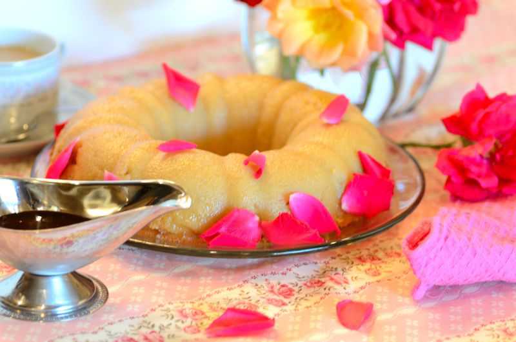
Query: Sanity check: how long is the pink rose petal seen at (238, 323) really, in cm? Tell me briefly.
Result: Probably 4.5 cm.
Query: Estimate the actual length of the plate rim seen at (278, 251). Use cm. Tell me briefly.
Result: Around 27.2 cm long.
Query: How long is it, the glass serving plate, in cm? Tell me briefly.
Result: Somewhere around 29.4 cm.
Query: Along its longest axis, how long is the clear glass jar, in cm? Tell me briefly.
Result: Around 17.1 cm, longest side.
